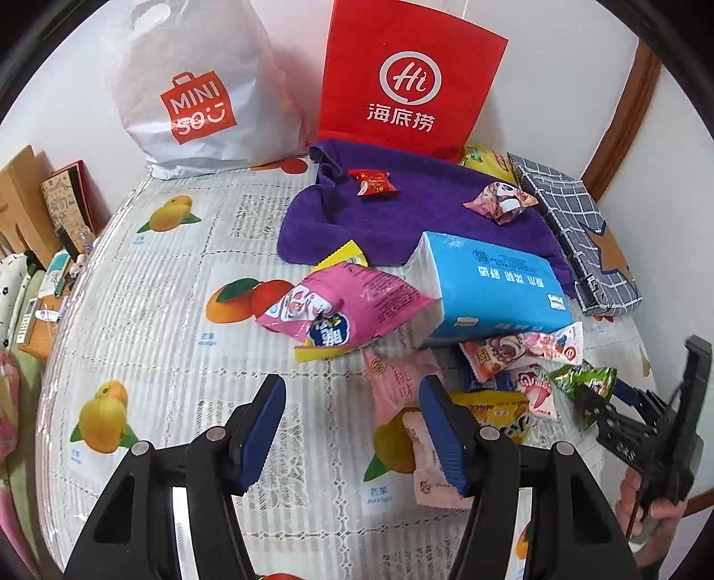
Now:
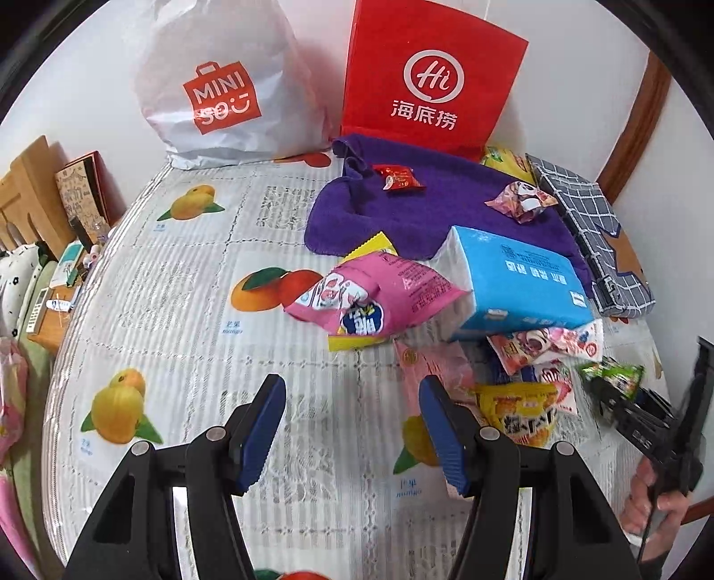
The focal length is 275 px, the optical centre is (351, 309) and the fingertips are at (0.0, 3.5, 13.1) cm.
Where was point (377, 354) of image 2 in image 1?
[347, 363]
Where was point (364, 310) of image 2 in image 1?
[331, 321]
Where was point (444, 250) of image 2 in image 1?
[415, 256]
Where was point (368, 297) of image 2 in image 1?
[333, 309]
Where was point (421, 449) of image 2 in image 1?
[393, 456]
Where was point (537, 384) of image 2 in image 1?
[510, 391]
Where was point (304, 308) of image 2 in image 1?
[273, 320]
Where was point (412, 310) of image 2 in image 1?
[378, 320]
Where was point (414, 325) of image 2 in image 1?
[380, 335]
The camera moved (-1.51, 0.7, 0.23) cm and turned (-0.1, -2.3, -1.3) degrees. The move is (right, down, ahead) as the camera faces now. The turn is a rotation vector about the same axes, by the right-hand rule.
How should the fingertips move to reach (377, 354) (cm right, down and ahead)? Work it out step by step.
Match in image 1: (347, 363)
Lens distortion: small
With the camera's turn undone = (347, 363) rotated by (0.1, 2.3, 1.3) degrees = (357, 363)
Disparity in x = 357 - 377 = -20 px
Pixels from centre = 357 - 351 = 6 px
Depth = (focal length · move right - pixels from centre · move ahead) / disparity = (275 · (-1.51) - 6 · 0.23) / (-20) = (-415.25 - 1.38) / (-20) = -416.63 / (-20) = 20.8 cm
Right of the camera = (x - centre x) · depth / focal length = (377 - 351) · 20.8 / 275 = 2.0 cm
Down from the camera = (y - centre y) · depth / focal length = (354 - 309) · 20.8 / 275 = 3.4 cm
Offset = (right, down, depth) - fingertips = (2.0, 3.4, 20.8) - (0.0, 3.5, 13.1) = (2.0, -0.1, 7.7) cm
Between the fingers? no
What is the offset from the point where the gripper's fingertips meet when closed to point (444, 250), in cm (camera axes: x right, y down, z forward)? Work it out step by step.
Match in image 1: (415, 256)
Lens distortion: too large to triangulate
Estimated depth ≈ 23.2 cm
Right of the camera ≈ 8.3 cm
Down from the camera ≈ -5.3 cm
Offset = (right, down, depth) - fingertips = (8.3, -5.3, 23.2) - (0.0, 3.5, 13.1) = (8.3, -8.8, 10.1) cm
Between the fingers? no
